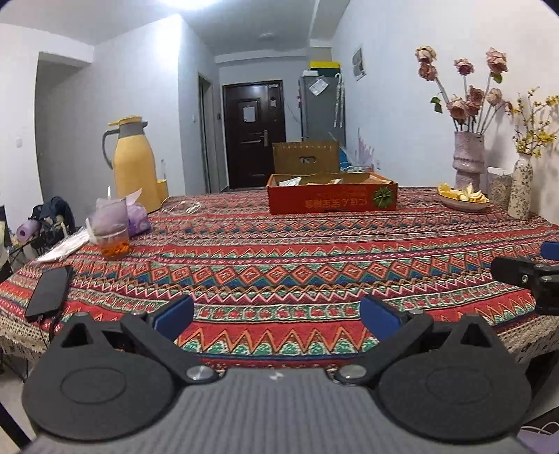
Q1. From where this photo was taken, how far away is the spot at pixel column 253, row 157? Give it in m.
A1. About 4.962 m.

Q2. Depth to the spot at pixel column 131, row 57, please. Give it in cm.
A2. About 235.1 cm.

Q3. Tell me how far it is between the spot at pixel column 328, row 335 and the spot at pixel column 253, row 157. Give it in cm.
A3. About 501.0 cm.

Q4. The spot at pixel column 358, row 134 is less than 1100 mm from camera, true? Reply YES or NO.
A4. NO.

